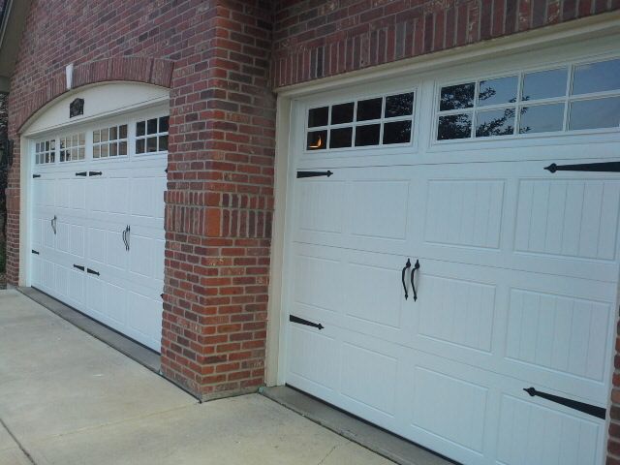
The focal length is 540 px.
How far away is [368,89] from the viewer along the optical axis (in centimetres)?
379

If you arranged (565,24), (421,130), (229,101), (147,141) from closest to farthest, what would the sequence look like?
(565,24) < (421,130) < (229,101) < (147,141)

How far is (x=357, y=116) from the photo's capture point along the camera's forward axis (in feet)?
12.7

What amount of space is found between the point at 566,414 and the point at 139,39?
4.61m

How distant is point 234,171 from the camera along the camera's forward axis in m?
4.17

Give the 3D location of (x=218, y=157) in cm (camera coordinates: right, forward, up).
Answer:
(-69, 408, 56)

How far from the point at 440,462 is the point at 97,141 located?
5366 millimetres

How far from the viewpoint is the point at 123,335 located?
597 cm

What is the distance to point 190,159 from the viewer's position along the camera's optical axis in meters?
4.32

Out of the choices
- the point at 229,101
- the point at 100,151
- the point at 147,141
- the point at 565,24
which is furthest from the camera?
the point at 100,151

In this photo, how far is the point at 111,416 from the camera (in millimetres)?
3857

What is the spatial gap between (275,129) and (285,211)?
664 mm

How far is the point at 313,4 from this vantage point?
12.9ft

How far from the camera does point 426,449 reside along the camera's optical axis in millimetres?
3418

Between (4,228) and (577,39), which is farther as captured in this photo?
(4,228)

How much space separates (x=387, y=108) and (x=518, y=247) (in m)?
1.33

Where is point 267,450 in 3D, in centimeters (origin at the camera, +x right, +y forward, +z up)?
(-26, 340, -137)

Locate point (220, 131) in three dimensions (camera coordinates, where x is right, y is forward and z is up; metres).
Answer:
(-0.67, 4.09, 0.76)

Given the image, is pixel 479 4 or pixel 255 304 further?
pixel 255 304

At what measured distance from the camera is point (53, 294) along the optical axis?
307 inches

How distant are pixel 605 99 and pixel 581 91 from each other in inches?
5.1

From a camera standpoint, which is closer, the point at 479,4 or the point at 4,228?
the point at 479,4

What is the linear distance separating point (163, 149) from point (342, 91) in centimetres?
217
